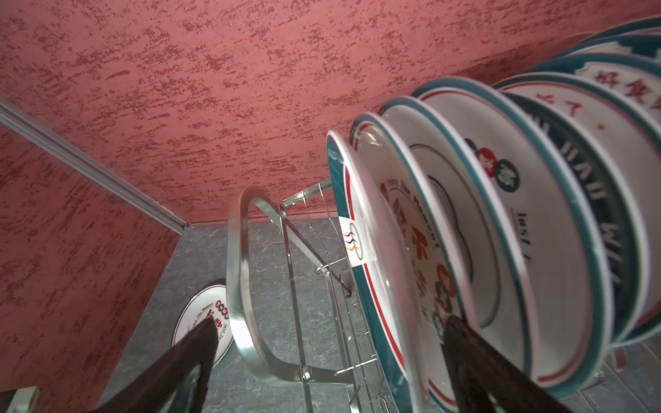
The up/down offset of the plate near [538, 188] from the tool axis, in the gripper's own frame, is 4.6 cm up.
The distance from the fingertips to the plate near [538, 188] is 11.3 cm.
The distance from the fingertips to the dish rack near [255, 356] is 8.1 cm.
